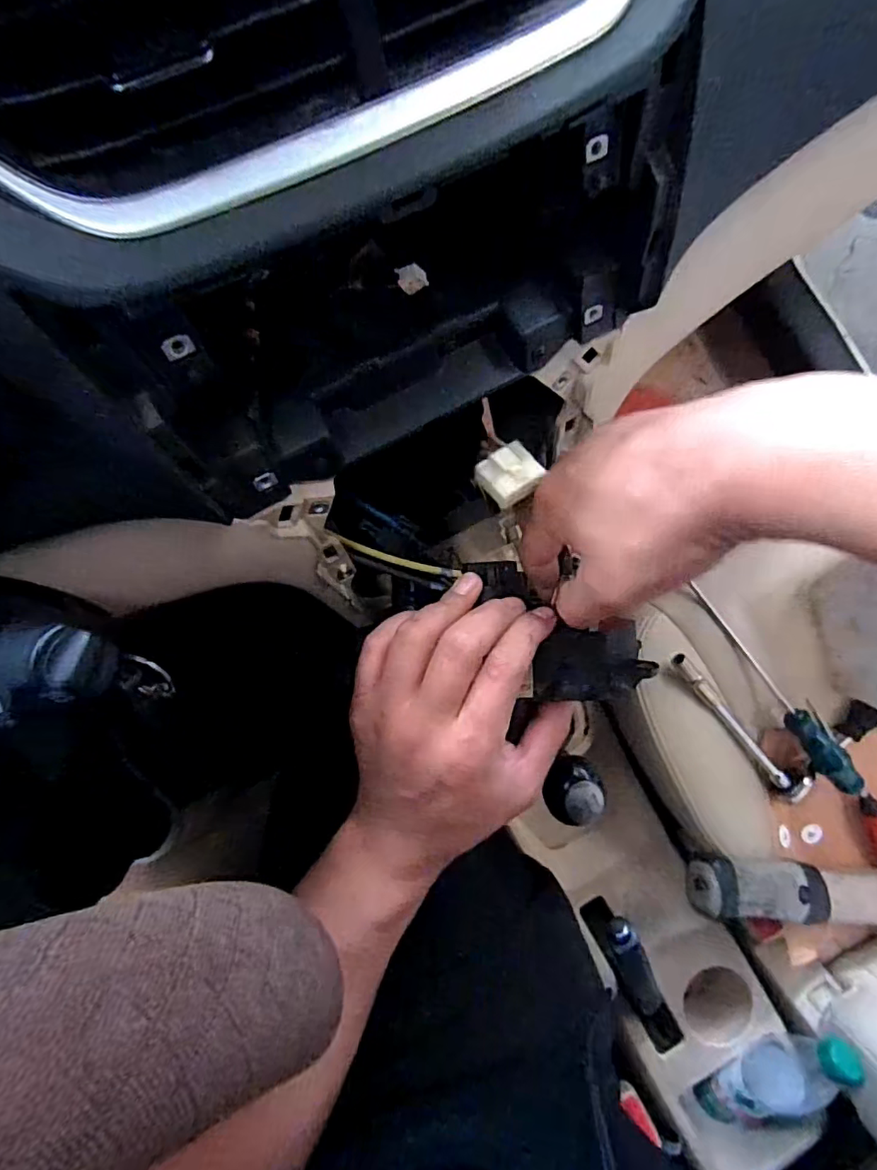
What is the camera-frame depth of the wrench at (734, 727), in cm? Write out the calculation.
Opposite edges: (668, 664), (805, 796)
Real size parallel to the image plane: about 19.3 cm
Size in pixels = sqrt((805 - 668)^2 + (796 - 664)^2) = 190 px
Focal length: about 540 px
Distance = focal length * real size / size in pixels = 540 * 19.3 / 190 = 54.9 cm
